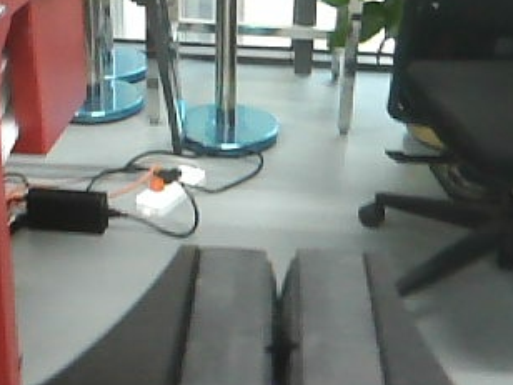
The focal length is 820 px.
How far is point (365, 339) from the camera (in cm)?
7.3
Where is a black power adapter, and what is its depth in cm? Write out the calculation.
Position in the image: (54, 209)
Endpoints: (26, 207), (109, 213)
Apparent size = √((109 - 26)² + (213 - 207)²) = 83 px
True size ≈ 20.8 cm
Depth = focal length × true size / apparent size = 820 × 20.8 / 83 = 205.5 cm
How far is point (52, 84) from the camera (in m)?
1.143
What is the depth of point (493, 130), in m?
1.493
